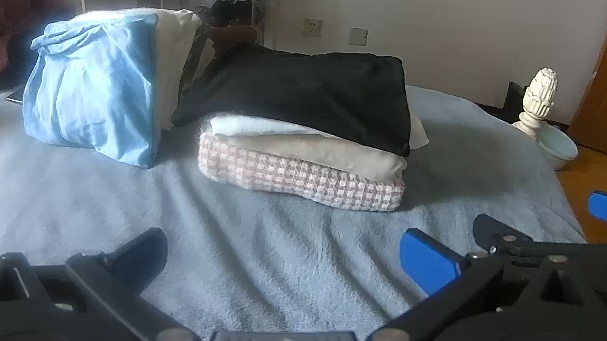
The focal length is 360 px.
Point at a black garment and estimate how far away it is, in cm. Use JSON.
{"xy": [347, 95], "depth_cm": 37.6}
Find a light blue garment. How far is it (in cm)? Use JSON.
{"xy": [88, 91], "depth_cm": 44.7}
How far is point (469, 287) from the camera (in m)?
0.076
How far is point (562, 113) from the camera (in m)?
1.534
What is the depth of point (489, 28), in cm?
140.8
